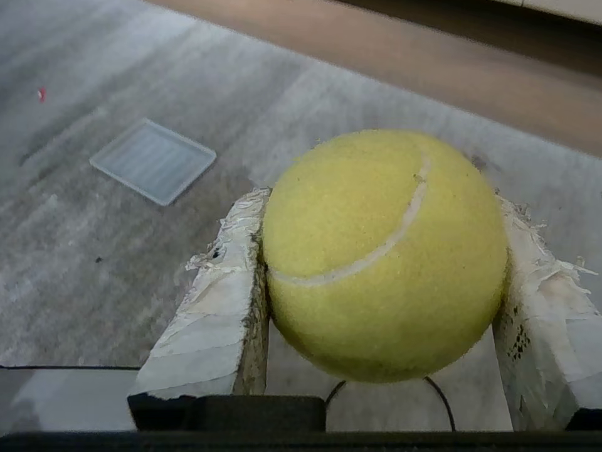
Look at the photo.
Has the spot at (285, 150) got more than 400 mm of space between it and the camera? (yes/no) yes
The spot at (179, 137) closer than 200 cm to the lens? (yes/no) yes
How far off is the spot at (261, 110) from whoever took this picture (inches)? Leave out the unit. 43.6
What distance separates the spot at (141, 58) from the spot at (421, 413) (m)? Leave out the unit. 1.282
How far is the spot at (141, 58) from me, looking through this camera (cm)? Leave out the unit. 131.8
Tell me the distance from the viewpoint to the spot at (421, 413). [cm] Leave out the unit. 64.0
